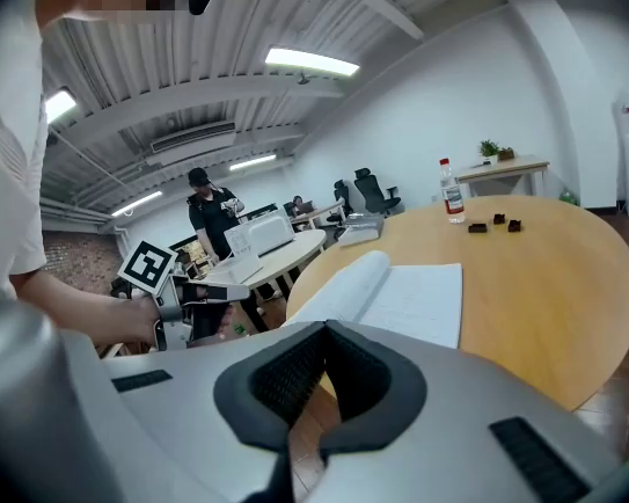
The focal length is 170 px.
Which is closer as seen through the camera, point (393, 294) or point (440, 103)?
point (393, 294)

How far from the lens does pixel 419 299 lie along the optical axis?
278mm

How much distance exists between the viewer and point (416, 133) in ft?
6.847

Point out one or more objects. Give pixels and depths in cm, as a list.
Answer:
- book (404,288): 32.6 cm

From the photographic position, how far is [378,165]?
2.927 m

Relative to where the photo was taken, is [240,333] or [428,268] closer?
[428,268]

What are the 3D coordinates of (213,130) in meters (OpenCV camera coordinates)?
(-1.715, -1.960, 2.301)

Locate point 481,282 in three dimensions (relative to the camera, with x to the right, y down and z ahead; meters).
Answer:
(0.313, 0.066, 0.250)

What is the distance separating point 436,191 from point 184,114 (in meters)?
4.201

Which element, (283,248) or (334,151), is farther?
(334,151)

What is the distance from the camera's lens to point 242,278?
0.836m

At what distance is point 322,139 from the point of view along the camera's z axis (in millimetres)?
3654

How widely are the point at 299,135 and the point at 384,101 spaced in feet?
7.997

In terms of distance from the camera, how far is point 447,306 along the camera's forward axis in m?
0.232

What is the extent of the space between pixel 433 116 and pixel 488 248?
270.8 cm

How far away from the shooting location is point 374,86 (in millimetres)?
2086

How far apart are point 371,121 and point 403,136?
69.8 cm

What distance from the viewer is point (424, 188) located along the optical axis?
2467mm
